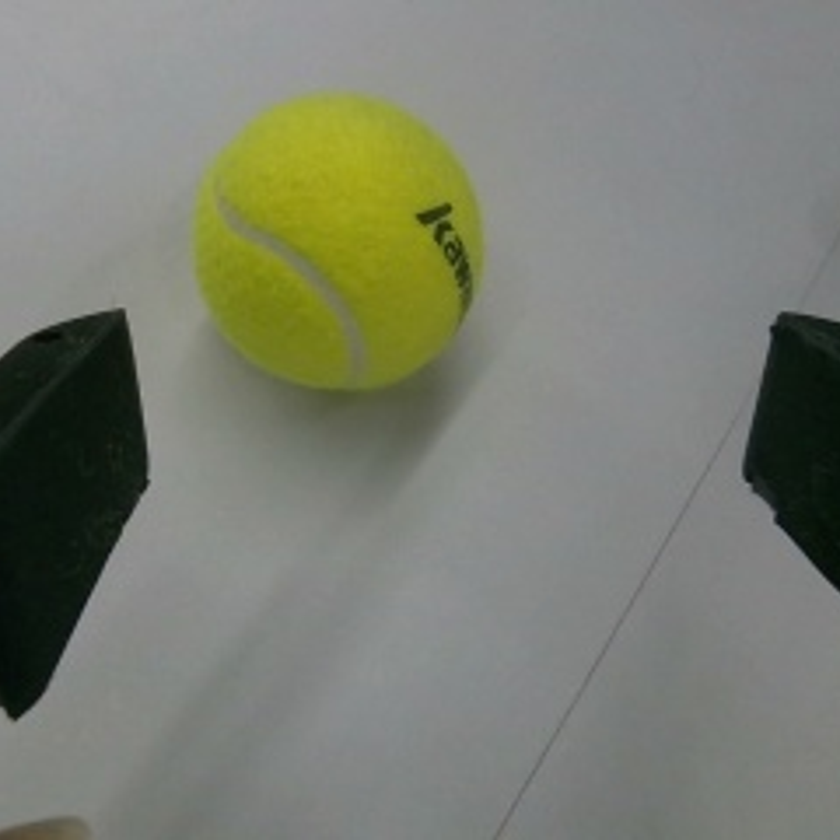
The white table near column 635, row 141 and the ball near column 337, row 243 are 0.162 metres apart.
From the image, the width of the ball is estimated at 0.061 metres.
Depth comparison of the white table and the ball: the farther is the white table.
